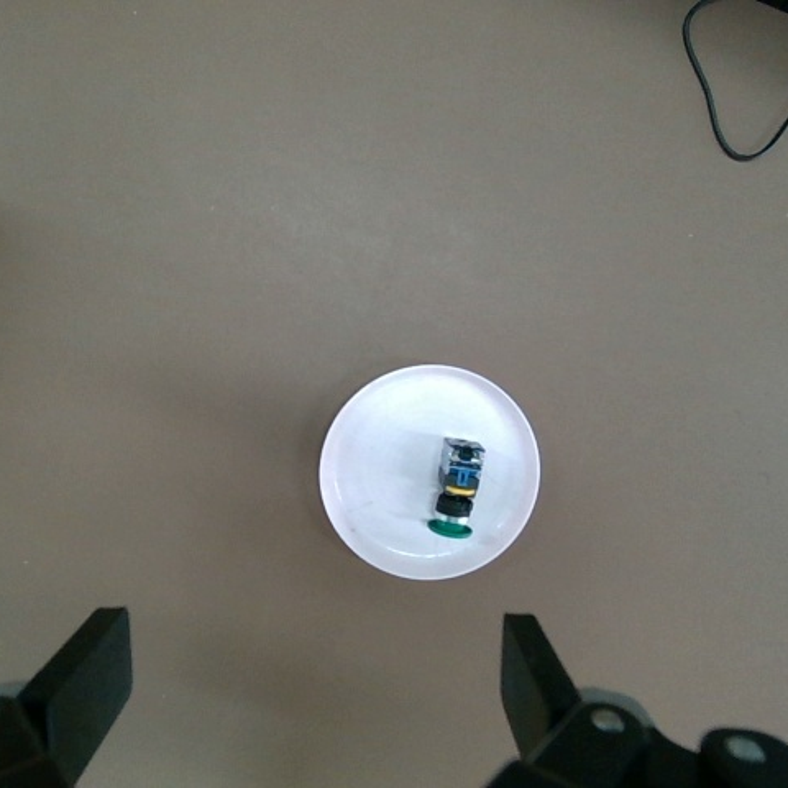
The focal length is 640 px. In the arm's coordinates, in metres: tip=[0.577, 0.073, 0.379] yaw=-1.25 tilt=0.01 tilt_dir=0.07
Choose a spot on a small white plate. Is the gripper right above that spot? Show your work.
Small white plate: pixel (380, 460)
Spot straight below the gripper: (345, 421)
Error right in the picture ~ 0.030 m
Error up in the picture ~ -0.034 m
Picture right, in the arm's axes = (cos(yaw), sin(yaw)) = (cos(-1.25), sin(-1.25)) = (0.315, -0.949)
Picture up, in the arm's axes = (-sin(yaw), cos(yaw)) = (0.949, 0.315)
Move = error right * picture right + error up * picture up = 0.030 * (0.315, -0.949) + (-0.034) * (0.949, 0.315) = (-0.023, -0.039) m
New position = tip + move = (0.577, 0.073) + (-0.023, -0.039) = (0.554, 0.034) m
Length of the move = sqrt((-0.023)**2 + (-0.039)**2) = 0.045 m
Lined up (within 0.02 m)? 0.045 >= 0.02, so no
